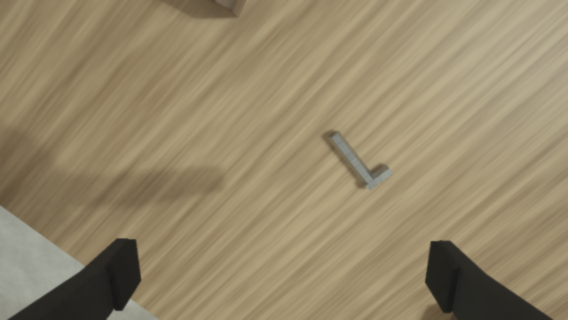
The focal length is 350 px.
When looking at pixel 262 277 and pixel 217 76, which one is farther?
pixel 262 277

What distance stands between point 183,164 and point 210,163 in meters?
0.016

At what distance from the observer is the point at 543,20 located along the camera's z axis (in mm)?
189

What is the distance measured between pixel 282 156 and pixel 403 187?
0.252 feet

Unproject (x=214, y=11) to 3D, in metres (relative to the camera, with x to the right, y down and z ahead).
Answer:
(-0.037, -0.078, 0.184)

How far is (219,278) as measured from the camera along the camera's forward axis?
9.08 inches

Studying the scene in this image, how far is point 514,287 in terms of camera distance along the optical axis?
238mm

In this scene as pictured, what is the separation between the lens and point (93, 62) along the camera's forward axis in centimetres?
19.0

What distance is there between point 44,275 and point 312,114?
1242mm

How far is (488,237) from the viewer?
227mm

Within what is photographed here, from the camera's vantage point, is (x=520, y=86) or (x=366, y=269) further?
(x=366, y=269)

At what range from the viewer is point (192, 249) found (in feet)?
0.735

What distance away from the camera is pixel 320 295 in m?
0.236

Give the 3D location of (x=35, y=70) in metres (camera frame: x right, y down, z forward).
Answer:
(-0.135, -0.048, 0.191)

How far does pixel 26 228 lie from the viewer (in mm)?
1053

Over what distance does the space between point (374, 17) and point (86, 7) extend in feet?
0.494
